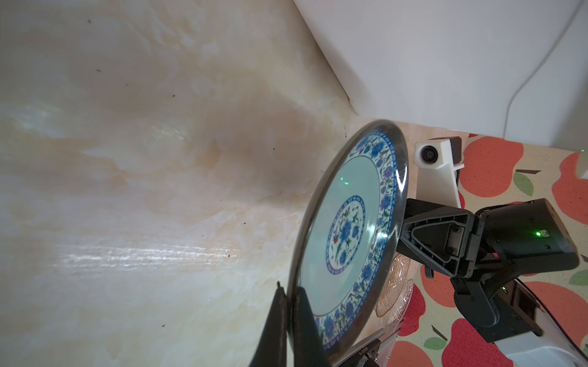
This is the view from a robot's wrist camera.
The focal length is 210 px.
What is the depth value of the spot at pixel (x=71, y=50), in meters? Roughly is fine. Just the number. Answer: 0.10
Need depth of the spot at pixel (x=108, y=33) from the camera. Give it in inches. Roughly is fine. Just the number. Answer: 4
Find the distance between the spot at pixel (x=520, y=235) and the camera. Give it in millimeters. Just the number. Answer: 224
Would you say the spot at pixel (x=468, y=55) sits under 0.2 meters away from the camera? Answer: Yes.
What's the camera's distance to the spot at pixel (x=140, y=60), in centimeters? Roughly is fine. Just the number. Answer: 11
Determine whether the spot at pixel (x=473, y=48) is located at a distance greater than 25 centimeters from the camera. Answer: No.
